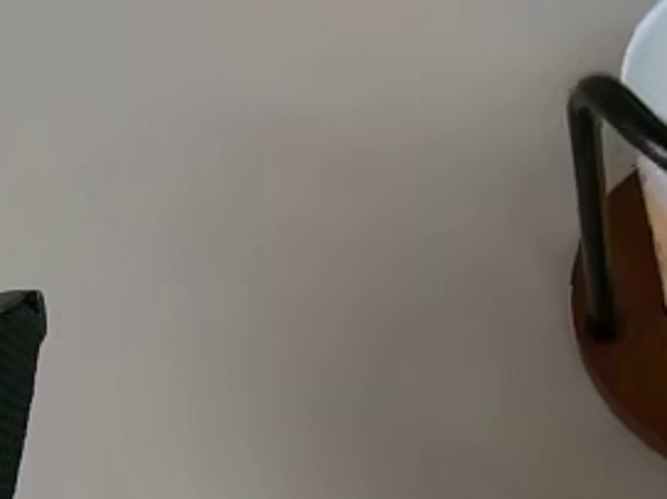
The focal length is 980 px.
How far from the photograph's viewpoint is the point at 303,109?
34.4 centimetres

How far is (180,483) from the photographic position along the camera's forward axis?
28.2 cm

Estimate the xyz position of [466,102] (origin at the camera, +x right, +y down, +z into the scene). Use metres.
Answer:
(0.044, -0.049, 0.326)

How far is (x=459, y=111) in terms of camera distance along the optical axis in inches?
12.79

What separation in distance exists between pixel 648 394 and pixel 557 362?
0.092 ft

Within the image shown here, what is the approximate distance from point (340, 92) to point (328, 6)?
0.041 meters

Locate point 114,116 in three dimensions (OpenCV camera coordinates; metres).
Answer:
(-0.084, -0.051, 0.366)

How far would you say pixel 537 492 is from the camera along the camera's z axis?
25.7cm

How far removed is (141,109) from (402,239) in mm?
122

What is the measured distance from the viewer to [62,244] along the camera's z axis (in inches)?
13.48

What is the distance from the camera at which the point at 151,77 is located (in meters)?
0.371

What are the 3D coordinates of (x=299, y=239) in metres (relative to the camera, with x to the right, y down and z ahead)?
(-0.012, -0.003, 0.316)

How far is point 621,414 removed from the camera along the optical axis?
256mm

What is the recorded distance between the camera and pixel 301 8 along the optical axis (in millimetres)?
367

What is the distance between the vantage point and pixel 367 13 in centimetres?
35.6
